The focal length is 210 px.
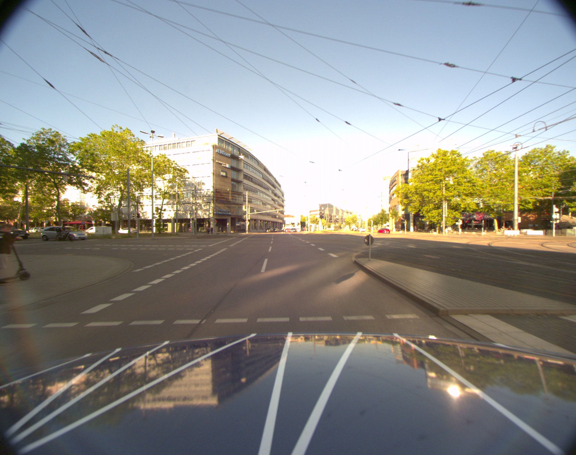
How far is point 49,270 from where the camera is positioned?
8.44 meters

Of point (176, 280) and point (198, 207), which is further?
point (198, 207)

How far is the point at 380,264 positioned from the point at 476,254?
8.13 meters

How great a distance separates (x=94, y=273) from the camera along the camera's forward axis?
7.92 metres

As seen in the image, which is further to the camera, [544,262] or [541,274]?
[544,262]

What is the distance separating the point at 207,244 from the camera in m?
19.3

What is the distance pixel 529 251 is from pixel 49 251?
32.5 meters

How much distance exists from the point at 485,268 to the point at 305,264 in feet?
22.2

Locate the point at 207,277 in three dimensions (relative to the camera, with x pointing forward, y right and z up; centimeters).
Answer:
(702, -275, -171)

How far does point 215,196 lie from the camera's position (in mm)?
50110

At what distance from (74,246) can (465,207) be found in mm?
66516

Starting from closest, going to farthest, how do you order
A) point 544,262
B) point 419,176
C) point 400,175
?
point 544,262, point 419,176, point 400,175

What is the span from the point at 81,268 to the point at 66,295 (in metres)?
4.44

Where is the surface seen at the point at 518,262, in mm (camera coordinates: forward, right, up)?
(8968, 10244, -1542)

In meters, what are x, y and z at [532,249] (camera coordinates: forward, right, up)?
(13.91, 16.84, -1.51)

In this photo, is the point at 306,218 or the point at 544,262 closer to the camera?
the point at 544,262

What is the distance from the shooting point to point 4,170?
28.8 m

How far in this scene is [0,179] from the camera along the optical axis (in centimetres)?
2629

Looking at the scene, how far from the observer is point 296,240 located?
78.5 feet

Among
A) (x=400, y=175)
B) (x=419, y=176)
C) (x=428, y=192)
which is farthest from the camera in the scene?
(x=400, y=175)

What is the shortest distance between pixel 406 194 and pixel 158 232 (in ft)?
197

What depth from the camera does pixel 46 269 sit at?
8.58m

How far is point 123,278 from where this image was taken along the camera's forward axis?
7.31 meters
